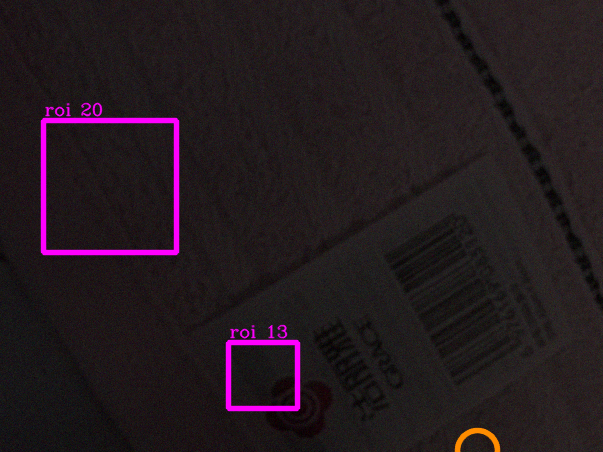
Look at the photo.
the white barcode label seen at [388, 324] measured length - 50 mm
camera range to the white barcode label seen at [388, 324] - 90 mm
